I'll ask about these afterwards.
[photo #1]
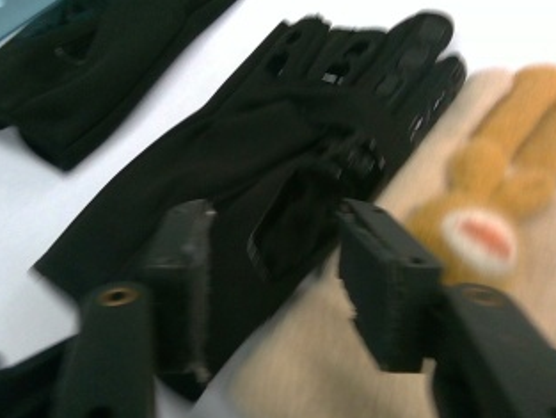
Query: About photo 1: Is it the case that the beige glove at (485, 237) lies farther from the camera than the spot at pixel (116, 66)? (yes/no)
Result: no
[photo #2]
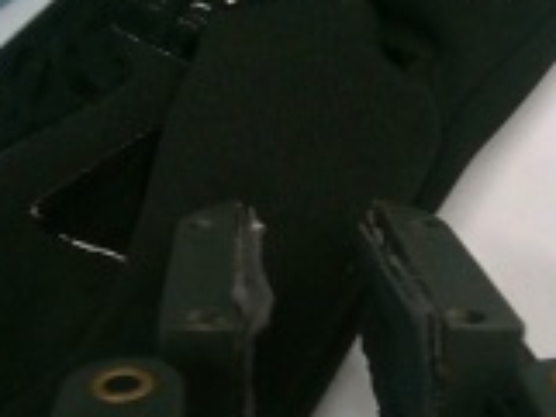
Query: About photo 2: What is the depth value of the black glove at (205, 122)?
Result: 128 millimetres
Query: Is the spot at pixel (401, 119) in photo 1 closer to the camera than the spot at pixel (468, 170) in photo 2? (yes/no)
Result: no
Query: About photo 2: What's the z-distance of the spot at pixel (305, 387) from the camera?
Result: 103 millimetres
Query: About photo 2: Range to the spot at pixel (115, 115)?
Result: 133 millimetres
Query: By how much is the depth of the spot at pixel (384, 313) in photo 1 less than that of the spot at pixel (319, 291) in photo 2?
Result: 33 millimetres
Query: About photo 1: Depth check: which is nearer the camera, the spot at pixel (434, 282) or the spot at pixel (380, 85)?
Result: the spot at pixel (434, 282)
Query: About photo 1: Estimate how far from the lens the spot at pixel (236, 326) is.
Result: 116 millimetres
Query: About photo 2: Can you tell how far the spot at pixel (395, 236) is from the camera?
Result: 90 millimetres
